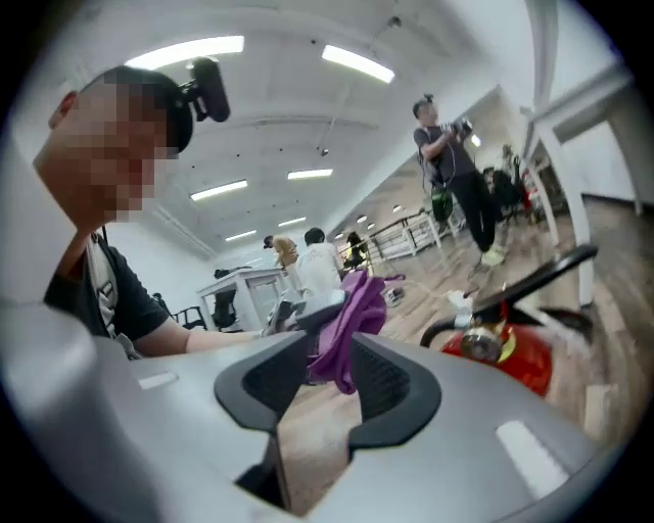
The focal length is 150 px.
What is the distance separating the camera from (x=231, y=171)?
10.417ft

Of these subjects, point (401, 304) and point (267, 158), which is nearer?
point (401, 304)

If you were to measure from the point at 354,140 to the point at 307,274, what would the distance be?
162.62 inches

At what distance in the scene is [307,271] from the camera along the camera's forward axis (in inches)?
49.07

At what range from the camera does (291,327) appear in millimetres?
211

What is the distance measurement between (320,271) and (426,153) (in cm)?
134.4

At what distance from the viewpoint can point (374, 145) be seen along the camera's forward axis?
3.53 meters

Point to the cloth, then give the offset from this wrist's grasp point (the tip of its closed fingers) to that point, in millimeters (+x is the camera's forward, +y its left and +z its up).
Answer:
(347, 322), offset (22, -23, -2)

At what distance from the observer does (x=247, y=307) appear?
47.40 inches

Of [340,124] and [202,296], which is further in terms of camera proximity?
[340,124]

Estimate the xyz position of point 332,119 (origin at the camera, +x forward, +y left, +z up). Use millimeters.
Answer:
(2620, -57, 2996)

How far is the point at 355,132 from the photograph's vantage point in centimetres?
324.7

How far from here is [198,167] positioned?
2.50 meters

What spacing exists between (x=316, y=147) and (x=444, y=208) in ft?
12.18

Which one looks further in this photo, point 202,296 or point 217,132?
point 217,132

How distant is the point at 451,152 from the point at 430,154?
17.3cm

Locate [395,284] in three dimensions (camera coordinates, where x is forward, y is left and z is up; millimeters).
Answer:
(1881, -850, -327)

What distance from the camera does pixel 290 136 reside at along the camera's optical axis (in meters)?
2.90
